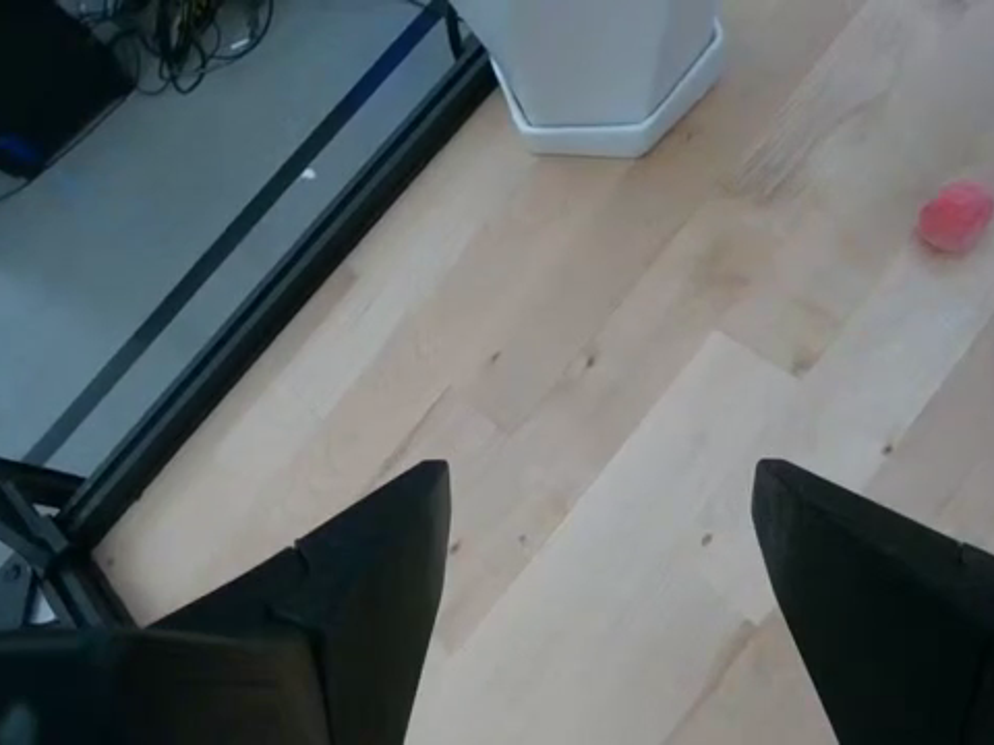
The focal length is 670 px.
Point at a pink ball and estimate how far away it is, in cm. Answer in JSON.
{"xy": [957, 214], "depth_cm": 28.9}
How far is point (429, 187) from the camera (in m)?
0.405
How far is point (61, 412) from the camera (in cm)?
161.8
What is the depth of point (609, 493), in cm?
31.0
